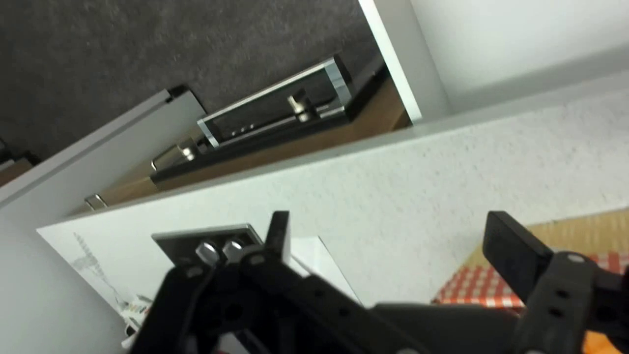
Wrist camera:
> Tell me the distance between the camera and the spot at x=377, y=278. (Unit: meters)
0.46
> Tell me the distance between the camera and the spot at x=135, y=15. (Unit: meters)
1.58
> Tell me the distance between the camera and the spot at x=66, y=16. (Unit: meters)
1.76
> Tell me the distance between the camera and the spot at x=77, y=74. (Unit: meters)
2.01
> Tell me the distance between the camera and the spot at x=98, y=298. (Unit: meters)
1.24
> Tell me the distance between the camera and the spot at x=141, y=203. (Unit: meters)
0.66
